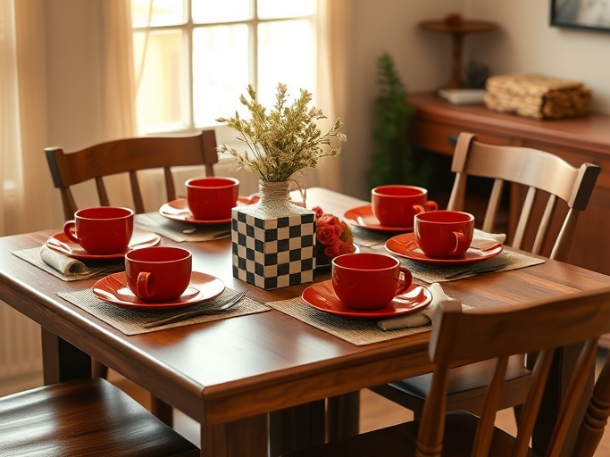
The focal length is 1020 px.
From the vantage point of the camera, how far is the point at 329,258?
205 cm

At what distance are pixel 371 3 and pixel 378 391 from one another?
2.07m

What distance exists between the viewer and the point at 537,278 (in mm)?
2015

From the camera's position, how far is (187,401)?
1.51 meters

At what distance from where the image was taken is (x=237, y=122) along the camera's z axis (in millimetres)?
1942

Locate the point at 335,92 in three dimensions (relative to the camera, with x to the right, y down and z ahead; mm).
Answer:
(114, -511, 3823)

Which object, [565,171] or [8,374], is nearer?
[565,171]

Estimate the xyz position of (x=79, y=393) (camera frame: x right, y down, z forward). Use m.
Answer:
(-0.49, 0.36, 2.19)

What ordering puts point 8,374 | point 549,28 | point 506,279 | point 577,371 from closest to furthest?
point 577,371
point 506,279
point 8,374
point 549,28

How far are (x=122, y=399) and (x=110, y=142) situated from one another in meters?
0.81

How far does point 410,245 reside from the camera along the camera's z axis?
2.18 metres

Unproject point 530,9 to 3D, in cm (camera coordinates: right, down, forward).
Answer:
(89, -87, 406)

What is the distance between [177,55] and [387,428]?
1.94 meters

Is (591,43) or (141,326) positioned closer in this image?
(141,326)

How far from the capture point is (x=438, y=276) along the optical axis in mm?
2012

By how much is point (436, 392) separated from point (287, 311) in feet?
1.45

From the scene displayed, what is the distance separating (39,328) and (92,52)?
3.03ft

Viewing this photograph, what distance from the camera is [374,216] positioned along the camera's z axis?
242cm

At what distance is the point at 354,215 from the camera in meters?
2.43

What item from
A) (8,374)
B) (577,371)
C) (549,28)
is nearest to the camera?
(577,371)

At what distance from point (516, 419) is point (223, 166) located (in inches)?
63.5

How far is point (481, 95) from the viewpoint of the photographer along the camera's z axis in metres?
4.02

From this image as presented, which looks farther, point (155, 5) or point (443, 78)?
point (443, 78)
